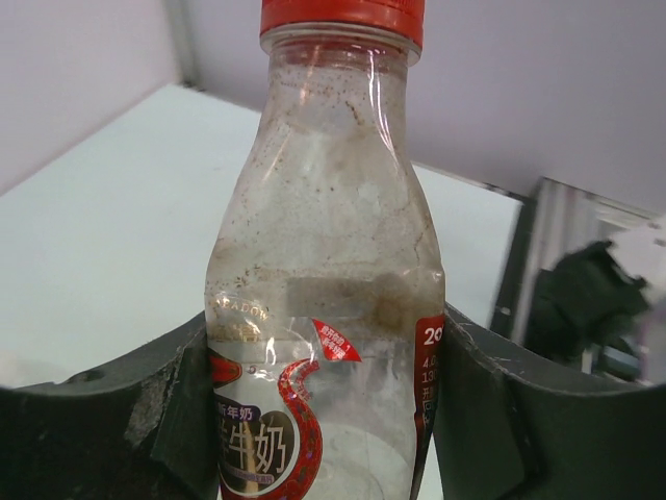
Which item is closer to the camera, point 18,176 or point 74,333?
point 74,333

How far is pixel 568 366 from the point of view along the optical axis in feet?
1.52

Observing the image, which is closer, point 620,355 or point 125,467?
point 125,467

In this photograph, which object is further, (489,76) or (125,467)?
(489,76)

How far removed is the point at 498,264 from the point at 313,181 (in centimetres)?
52.4

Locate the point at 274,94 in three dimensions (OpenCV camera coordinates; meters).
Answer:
(-0.017, -0.043, 0.110)

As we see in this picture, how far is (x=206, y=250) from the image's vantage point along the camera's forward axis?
55.3 centimetres

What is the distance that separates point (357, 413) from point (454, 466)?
2.9 cm

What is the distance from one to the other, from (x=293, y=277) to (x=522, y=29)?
618 millimetres

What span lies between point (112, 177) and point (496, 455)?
0.69 metres

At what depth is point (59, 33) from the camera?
59.7 centimetres

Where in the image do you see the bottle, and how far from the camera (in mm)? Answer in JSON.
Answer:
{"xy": [333, 260], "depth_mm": 100}

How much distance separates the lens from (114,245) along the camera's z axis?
0.55m

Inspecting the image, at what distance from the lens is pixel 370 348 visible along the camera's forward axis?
10.2 centimetres

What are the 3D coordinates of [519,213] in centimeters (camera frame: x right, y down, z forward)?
(29.1, -6.4, 64.3)

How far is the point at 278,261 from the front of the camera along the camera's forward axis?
0.10m

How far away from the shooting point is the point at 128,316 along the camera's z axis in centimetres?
48.5

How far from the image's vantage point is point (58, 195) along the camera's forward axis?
60.1cm
